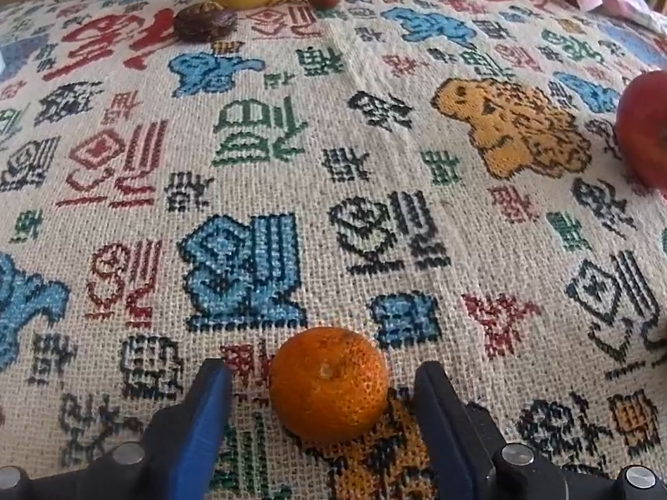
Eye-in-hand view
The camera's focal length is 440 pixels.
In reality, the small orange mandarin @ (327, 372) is 3.0 cm wide.
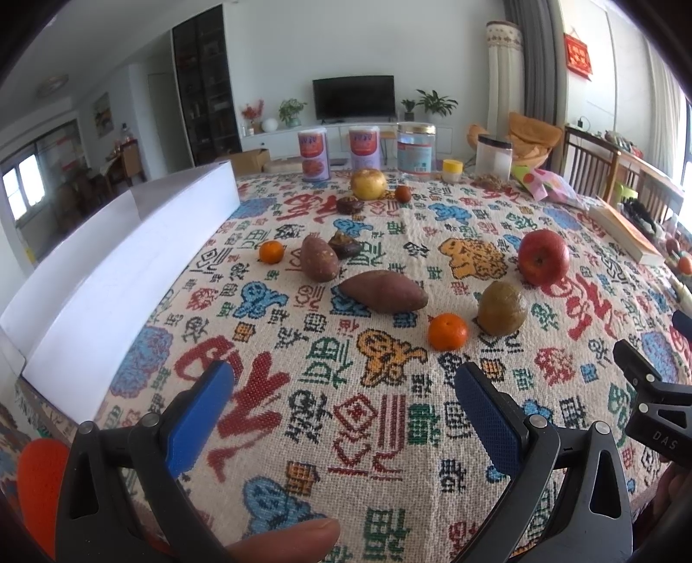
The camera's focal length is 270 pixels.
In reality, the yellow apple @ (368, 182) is 6.5 cm wide.
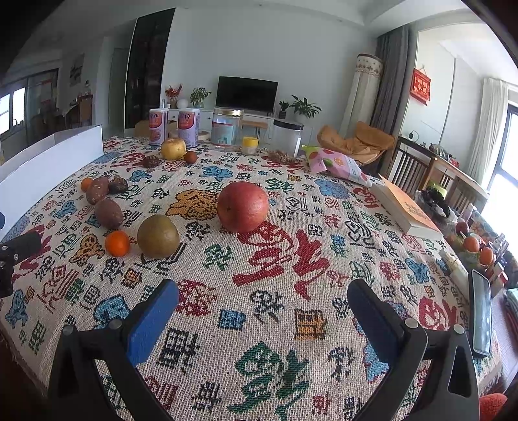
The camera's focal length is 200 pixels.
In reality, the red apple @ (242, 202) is 6.4 cm wide.
